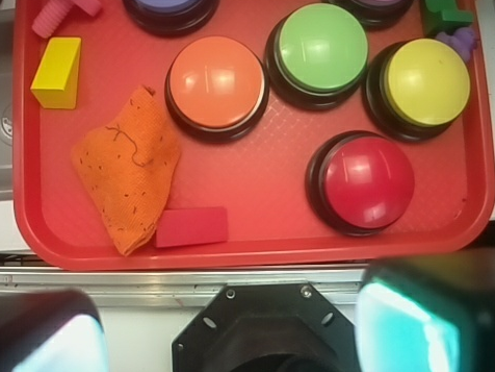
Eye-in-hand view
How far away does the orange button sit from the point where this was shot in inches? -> ~10.4 in
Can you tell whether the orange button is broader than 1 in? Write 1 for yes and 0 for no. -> 1
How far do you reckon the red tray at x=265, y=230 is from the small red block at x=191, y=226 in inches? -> ~2.5 in
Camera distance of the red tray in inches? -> ~11.7 in
